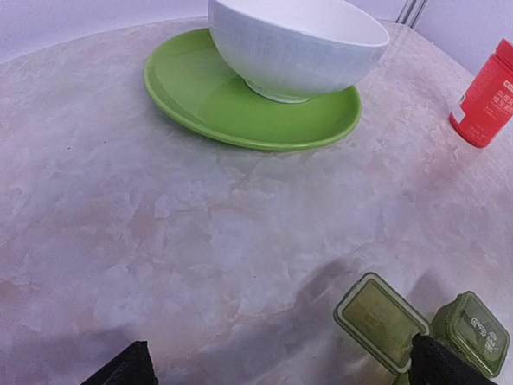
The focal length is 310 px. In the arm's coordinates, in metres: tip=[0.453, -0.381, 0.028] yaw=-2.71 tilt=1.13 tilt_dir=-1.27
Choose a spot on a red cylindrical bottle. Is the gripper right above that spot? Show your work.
Red cylindrical bottle: at (506, 80)
Going straight down, the gripper lands at: (269, 366)
Offset right in the image ≈ 0.195 m
Offset up in the image ≈ 0.193 m
Image right, in the arm's axes = (cos(yaw), sin(yaw)) = (cos(-2.71), sin(-2.71)) = (-0.908, -0.418)
Image up, in the arm's axes = (-sin(yaw), cos(yaw)) = (0.418, -0.908)
Move = offset right × image right + offset up × image up = 0.195 × (-0.908, -0.418) + 0.193 × (0.418, -0.908) = (-0.096, -0.257) m
New position = tip + move = (0.453, -0.381) + (-0.096, -0.257) = (0.357, -0.638) m
Distance to move = √((-0.096)² + (-0.257)²) = 0.274 m
Lined up (within 0.02 m)? 0.274 ≥ 0.02, so no
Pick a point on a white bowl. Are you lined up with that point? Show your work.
White bowl: at (297, 51)
Going straight down, the gripper lands at: (269, 366)
Offset right in the image ≈ -0.001 m
Offset up in the image ≈ 0.129 m
Image right, in the arm's axes = (cos(yaw), sin(yaw)) = (cos(-2.71), sin(-2.71)) = (-0.908, -0.418)
Image up, in the arm's axes = (-sin(yaw), cos(yaw)) = (0.418, -0.908)
Move = offset right × image right + offset up × image up = -0.001 × (-0.908, -0.418) + 0.129 × (0.418, -0.908) = (0.055, -0.117) m
New position = tip + move = (0.453, -0.381) + (0.055, -0.117) = (0.508, -0.498) m
Distance to move = √(0.055² + (-0.117)²) = 0.129 m
Lined up (within 0.02 m)? 0.129 ≥ 0.02, so no
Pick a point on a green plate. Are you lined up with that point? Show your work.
Green plate: at (191, 82)
Going straight down, the gripper lands at: (269, 366)
Offset right in the image ≈ -0.057 m
Offset up in the image ≈ 0.163 m
Image right, in the arm's axes = (cos(yaw), sin(yaw)) = (cos(-2.71), sin(-2.71)) = (-0.908, -0.418)
Image up, in the arm's axes = (-sin(yaw), cos(yaw)) = (0.418, -0.908)
Move = offset right × image right + offset up × image up = -0.057 × (-0.908, -0.418) + 0.163 × (0.418, -0.908) = (0.120, -0.124) m
New position = tip + move = (0.453, -0.381) + (0.120, -0.124) = (0.573, -0.505) m
Distance to move = √(0.120² + (-0.124)²) = 0.173 m
Lined up (within 0.02 m)? 0.173 ≥ 0.02, so no
